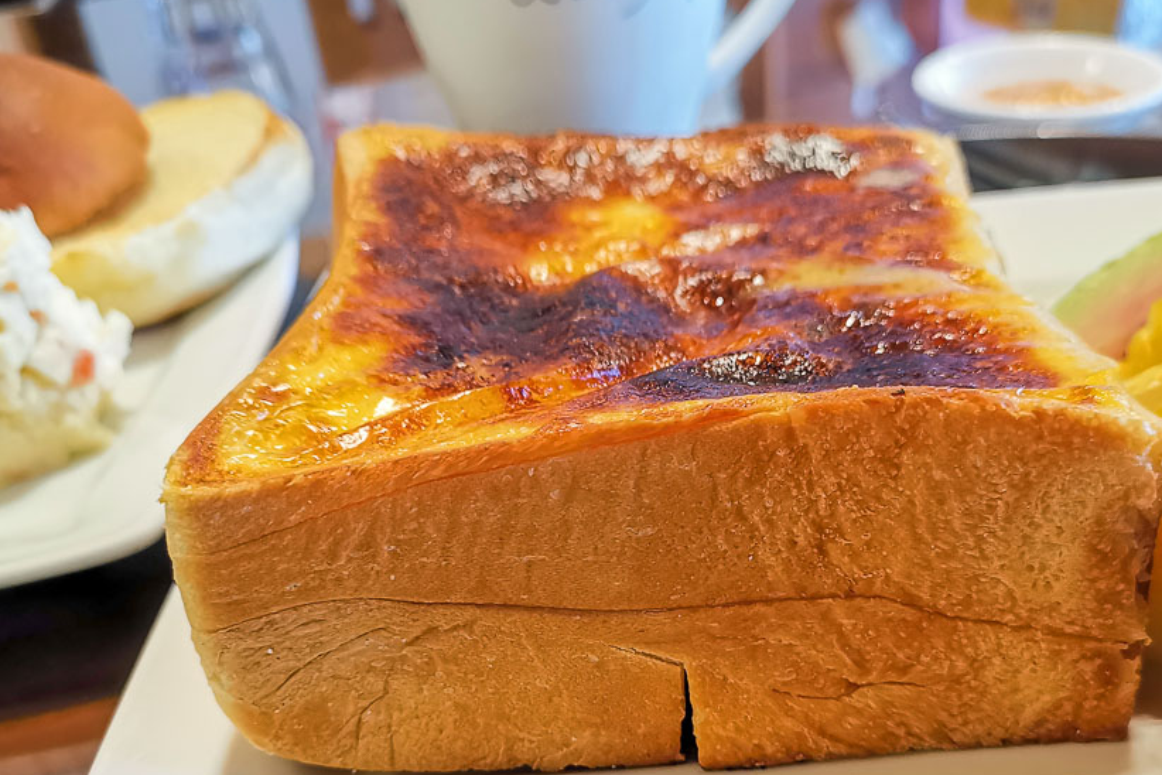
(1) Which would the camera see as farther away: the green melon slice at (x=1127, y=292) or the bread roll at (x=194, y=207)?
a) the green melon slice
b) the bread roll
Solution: b
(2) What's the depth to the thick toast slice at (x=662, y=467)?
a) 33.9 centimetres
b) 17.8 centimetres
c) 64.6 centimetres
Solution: b
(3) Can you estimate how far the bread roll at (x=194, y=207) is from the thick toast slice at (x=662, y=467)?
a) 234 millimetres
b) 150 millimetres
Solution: b
